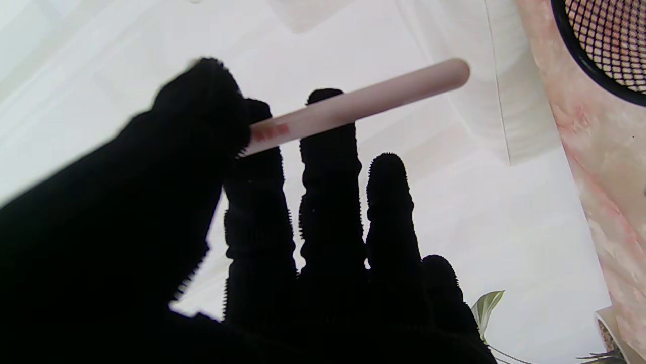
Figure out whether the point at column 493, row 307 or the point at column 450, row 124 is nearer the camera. The point at column 450, row 124
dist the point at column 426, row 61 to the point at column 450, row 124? 90 mm
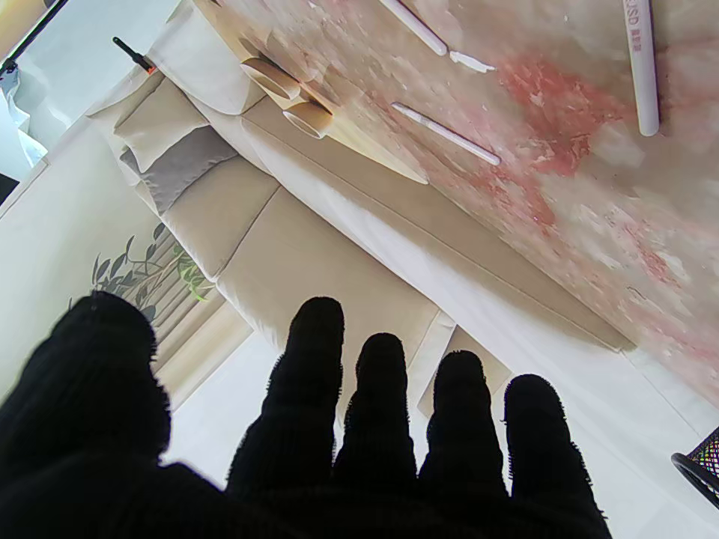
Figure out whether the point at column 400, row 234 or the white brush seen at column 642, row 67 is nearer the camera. The white brush seen at column 642, row 67
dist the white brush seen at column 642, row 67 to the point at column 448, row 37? 137 mm
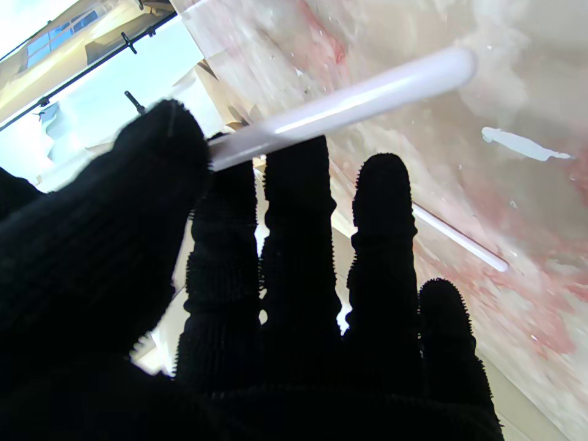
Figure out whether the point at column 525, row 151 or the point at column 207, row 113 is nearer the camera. The point at column 525, row 151
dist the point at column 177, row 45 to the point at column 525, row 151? 1478 mm
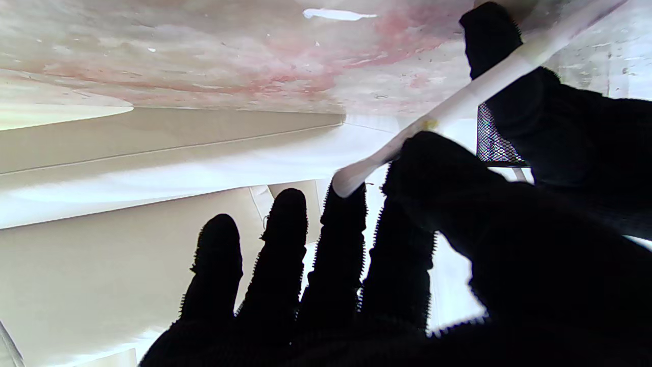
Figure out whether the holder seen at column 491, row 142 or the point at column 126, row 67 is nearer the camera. The point at column 126, row 67
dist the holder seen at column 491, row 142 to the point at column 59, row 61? 443 mm
